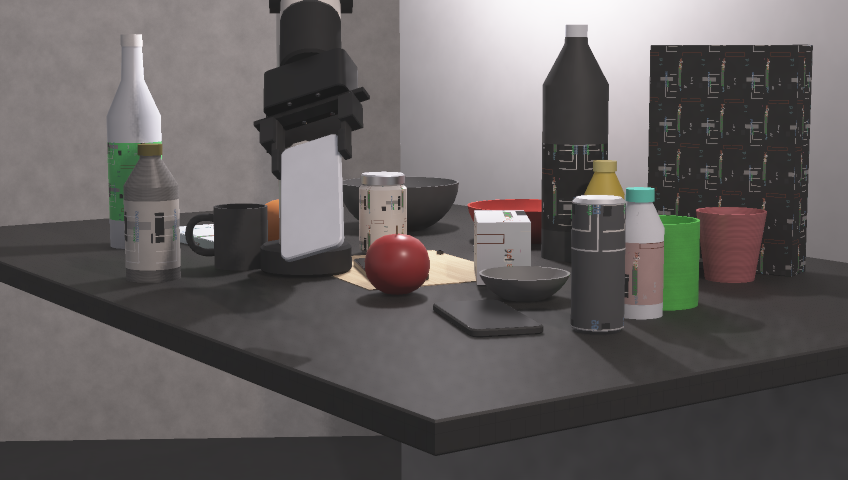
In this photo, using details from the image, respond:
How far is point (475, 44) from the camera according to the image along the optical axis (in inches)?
98.40

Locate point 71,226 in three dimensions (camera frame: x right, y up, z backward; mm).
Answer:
(-562, 22, -2276)

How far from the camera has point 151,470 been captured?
384.7 cm

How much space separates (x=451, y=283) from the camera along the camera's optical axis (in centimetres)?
171.4

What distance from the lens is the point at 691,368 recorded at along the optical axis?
1260 millimetres

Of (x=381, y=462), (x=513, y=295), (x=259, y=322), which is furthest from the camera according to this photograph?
(x=381, y=462)

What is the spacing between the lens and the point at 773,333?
141.3 centimetres

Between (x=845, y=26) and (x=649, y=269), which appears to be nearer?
(x=649, y=269)

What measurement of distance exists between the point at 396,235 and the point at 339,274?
0.17m

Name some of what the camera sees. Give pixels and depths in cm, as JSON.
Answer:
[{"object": "phone", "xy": [311, 199], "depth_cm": 145.9}, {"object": "mug", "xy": [233, 235], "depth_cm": 181.6}]

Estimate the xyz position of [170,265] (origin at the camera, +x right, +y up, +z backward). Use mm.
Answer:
(-309, -31, -1737)

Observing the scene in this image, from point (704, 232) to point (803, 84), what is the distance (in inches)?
8.74

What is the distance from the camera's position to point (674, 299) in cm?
153.7

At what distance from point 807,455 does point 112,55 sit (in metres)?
2.61

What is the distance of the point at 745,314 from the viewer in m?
1.51

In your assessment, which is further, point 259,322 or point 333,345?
point 259,322

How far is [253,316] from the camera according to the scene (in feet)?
4.95

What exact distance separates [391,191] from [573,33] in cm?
32.1
